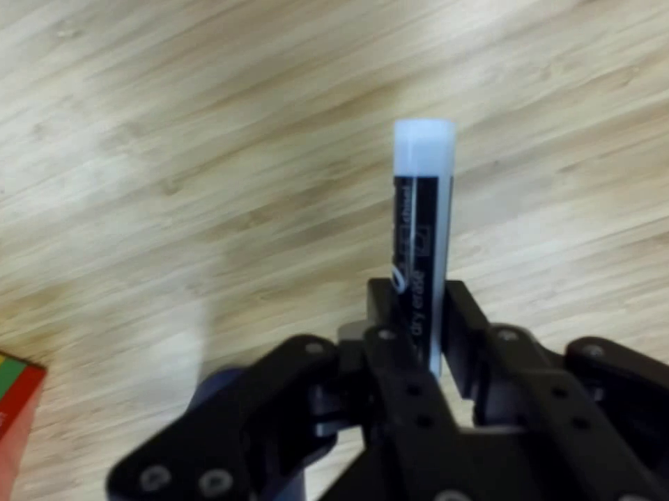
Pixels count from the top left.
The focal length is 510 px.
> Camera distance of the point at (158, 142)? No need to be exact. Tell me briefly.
About 211 mm from the camera.
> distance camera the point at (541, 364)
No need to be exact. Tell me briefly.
Depth: 114 mm.
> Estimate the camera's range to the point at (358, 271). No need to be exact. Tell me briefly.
It's roughly 244 mm from the lens.
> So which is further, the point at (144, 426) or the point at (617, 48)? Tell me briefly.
The point at (144, 426), I'd say.
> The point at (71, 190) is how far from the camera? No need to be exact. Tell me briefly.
It's about 222 mm away.
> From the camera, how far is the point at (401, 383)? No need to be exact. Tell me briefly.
100 mm from the camera.
